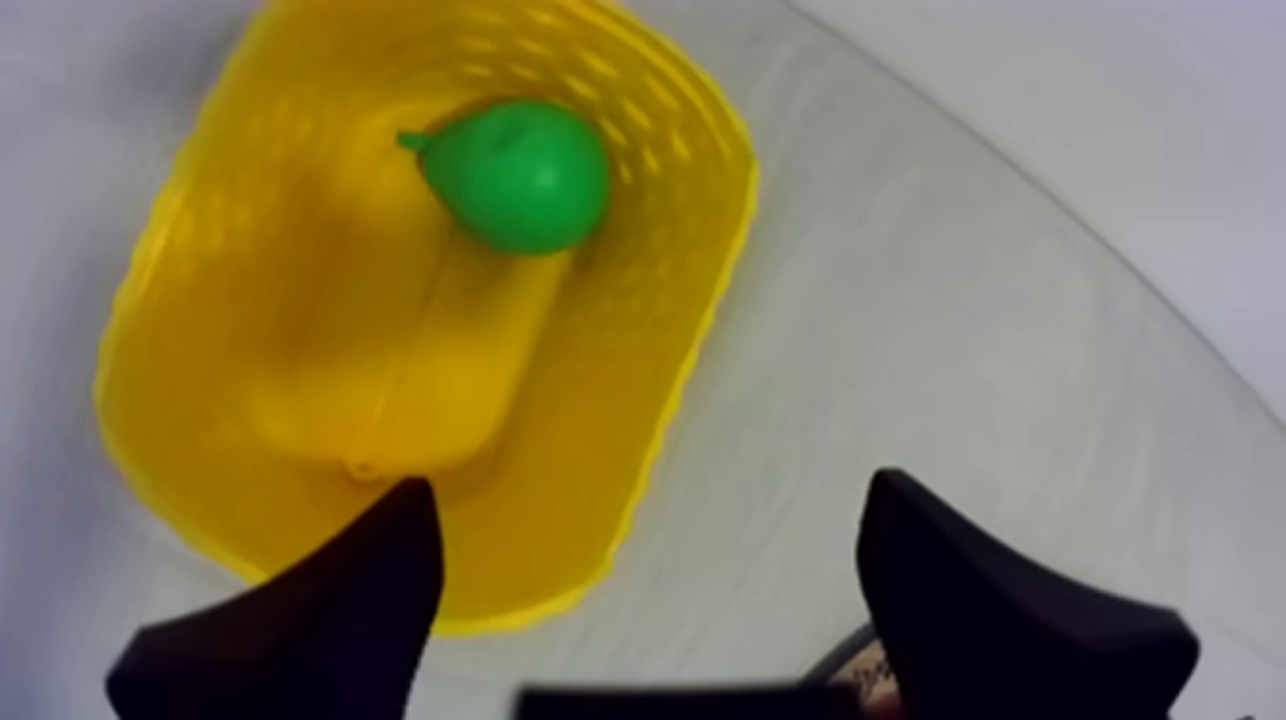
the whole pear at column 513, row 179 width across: 3 inches
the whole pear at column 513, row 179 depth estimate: 11 inches
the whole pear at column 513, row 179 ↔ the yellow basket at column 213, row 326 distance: 5 inches
